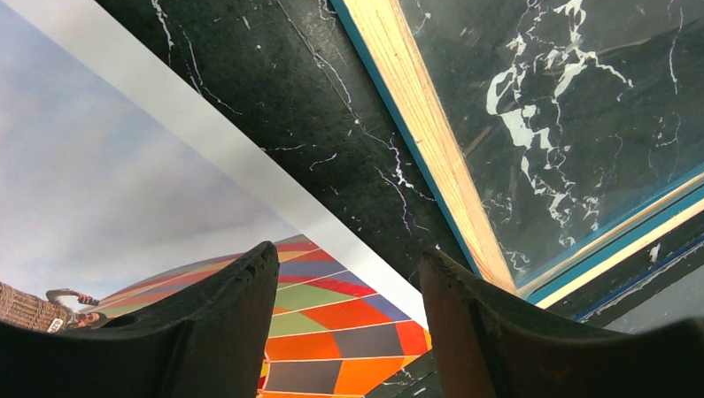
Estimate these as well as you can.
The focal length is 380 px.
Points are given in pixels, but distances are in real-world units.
Distance (pixel (x=574, y=202), pixel (x=584, y=33))	11.2 centimetres
pixel (x=362, y=34) depth from viewpoint	13.7 centimetres
depth at pixel (x=436, y=147)	17.7 centimetres
more distant: pixel (x=228, y=97) or pixel (x=65, y=16)	pixel (x=228, y=97)
pixel (x=584, y=33) observed depth	17.0 centimetres
farther item, pixel (x=574, y=202) vs pixel (x=78, y=157)	pixel (x=574, y=202)
Distance (pixel (x=362, y=34), pixel (x=65, y=16))	8.9 centimetres
